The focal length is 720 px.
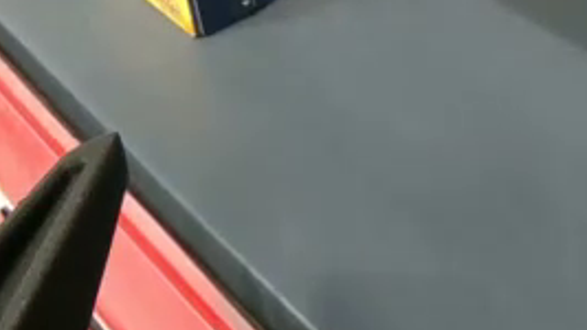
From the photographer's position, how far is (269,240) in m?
0.183

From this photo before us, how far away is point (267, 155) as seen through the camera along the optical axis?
0.204 meters

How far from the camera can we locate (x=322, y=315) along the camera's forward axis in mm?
167

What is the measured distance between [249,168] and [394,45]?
0.070 metres

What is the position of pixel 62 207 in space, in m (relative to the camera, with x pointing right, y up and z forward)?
(-0.034, -0.006, 0.108)

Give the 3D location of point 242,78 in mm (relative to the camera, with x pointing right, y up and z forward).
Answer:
(-15, 27, 227)

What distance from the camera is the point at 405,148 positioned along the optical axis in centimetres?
20.3

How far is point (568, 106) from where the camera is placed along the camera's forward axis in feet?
0.695

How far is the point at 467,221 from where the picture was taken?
0.184 meters

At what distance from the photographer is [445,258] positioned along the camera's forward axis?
176 mm

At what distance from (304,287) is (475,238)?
4.5cm

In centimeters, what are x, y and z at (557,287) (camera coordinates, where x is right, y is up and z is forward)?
(6.4, -3.0, 16.8)

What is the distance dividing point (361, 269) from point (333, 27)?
0.326 feet

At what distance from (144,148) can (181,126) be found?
1.3 centimetres

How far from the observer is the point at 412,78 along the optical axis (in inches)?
8.81

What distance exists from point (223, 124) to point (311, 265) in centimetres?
5.7

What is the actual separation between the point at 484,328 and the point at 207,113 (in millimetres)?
103

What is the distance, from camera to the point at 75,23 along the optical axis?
251mm
